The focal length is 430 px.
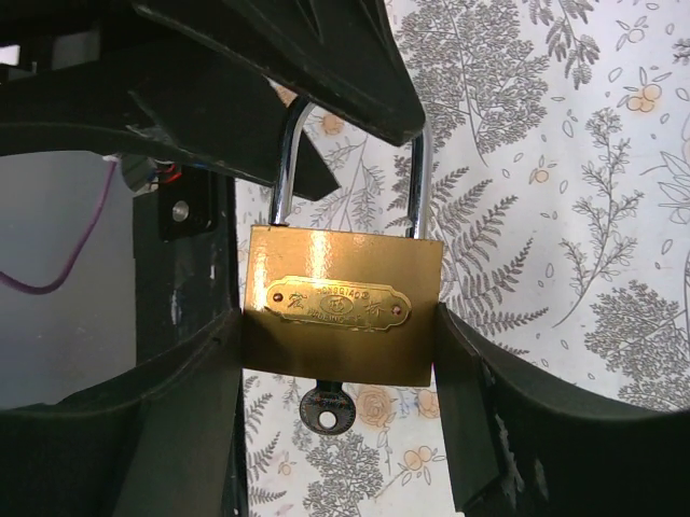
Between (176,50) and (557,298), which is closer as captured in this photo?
(176,50)

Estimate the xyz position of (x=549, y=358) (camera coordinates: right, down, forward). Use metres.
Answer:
(0.120, 0.056, 0.247)

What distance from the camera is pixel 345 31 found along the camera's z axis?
107mm

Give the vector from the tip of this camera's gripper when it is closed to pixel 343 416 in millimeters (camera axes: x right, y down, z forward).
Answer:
(1, 35, 0)

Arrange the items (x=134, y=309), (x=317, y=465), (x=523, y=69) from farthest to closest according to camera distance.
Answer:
(x=134, y=309), (x=317, y=465), (x=523, y=69)

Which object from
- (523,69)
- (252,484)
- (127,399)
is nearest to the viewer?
(127,399)

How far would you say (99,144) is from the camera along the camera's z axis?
138mm

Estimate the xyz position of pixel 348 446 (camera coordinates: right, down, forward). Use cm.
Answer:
(0.2, 13.0, 29.8)

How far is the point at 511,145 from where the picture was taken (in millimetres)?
270

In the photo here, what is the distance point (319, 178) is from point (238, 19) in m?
0.080

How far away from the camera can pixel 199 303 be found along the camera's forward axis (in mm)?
379

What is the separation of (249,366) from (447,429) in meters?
0.067

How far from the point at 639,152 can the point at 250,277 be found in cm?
23.0

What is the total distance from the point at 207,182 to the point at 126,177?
126 millimetres

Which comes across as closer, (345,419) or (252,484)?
(345,419)

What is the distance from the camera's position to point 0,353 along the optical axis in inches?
20.73

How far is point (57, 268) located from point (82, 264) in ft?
0.161

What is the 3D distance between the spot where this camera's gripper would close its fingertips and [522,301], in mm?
154

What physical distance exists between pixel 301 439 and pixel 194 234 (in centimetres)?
20.5

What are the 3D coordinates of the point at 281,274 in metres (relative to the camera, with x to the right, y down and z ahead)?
(-0.021, 0.004, 0.141)

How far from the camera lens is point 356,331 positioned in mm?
139

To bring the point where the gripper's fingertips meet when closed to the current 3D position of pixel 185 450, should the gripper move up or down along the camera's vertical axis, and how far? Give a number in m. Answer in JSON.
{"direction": "down", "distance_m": 0.019}

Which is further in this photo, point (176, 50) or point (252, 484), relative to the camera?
point (252, 484)

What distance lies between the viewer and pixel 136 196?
0.436 meters

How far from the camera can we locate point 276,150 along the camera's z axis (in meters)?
0.159

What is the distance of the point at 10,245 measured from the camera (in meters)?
0.546

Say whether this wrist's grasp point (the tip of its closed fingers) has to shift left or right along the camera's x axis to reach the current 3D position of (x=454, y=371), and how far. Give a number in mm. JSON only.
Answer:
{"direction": "right", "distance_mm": 31}
